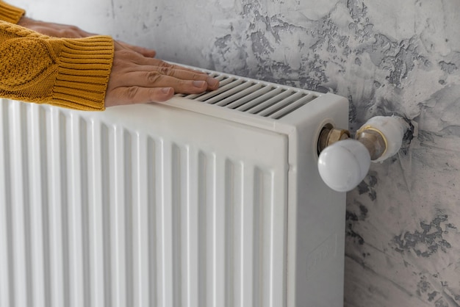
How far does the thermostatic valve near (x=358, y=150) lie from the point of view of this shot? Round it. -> ~100 cm.
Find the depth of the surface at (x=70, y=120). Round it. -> ~123 cm.
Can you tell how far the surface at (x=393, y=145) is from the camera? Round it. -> ~109 cm.
